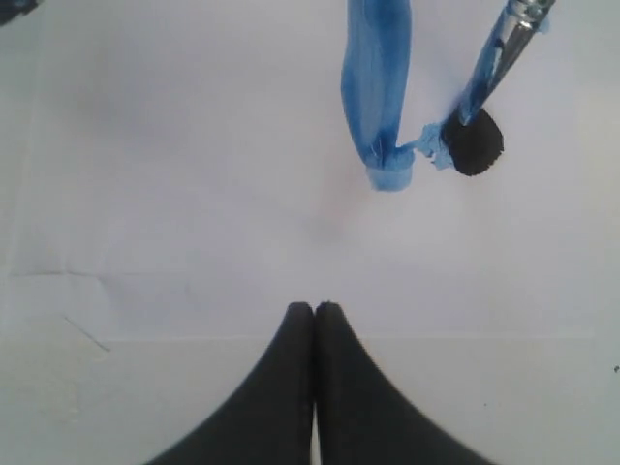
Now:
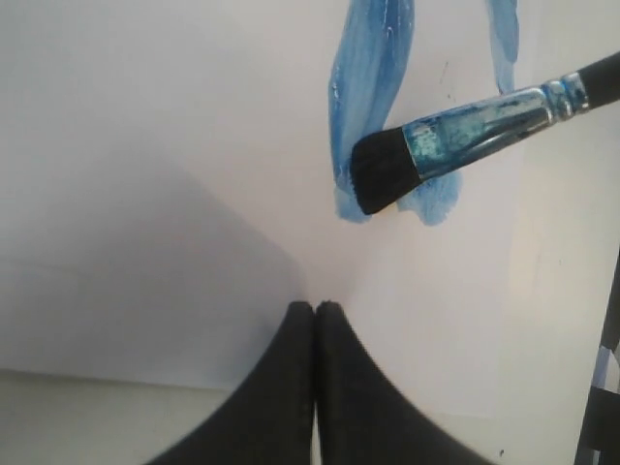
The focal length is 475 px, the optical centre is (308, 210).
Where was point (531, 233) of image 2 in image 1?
[608, 151]
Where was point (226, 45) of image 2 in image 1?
[245, 89]
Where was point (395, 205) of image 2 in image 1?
[432, 166]
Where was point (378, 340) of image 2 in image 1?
[444, 285]
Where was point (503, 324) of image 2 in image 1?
[593, 246]
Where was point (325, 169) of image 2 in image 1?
[354, 155]
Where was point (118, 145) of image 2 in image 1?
[187, 187]
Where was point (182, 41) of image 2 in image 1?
[212, 99]
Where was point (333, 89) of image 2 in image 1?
[344, 89]
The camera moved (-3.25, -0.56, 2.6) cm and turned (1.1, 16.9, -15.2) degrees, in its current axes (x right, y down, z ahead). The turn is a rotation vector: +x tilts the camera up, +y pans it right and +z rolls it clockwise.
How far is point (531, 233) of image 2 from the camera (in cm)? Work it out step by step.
In image 1: (608, 151)
Lens distortion: small
With the camera's turn undone = (608, 151) rotated by (-1.1, -16.9, 15.2) degrees = (443, 220)
Disparity in x = 443 − 531 = -88 px
Pixels from centre = 443 − 308 = 135 px
Depth = (focal length × move right − pixels from centre × move ahead) ÷ disparity = (475 × (-3.25) − 135 × 2.6) ÷ (-88) = (-1543.75 − 351) ÷ (-88) = -1894.75 ÷ (-88) = 21.5 cm
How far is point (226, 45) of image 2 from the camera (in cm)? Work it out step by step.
In image 1: (245, 89)
Lens distortion: small
With the camera's turn undone = (245, 89) rotated by (-1.1, -16.9, 15.2) degrees = (131, 57)
Disparity in x = 131 − 226 = -95 px
Pixels from centre = 131 − 308 = -177 px
Depth = (focal length × move right − pixels from centre × move ahead) ÷ disparity = (475 × (-3.25) − (-177) × 2.6) ÷ (-95) = (-1543.75 − (-460.2)) ÷ (-95) = -1083.55 ÷ (-95) = 11.4 cm
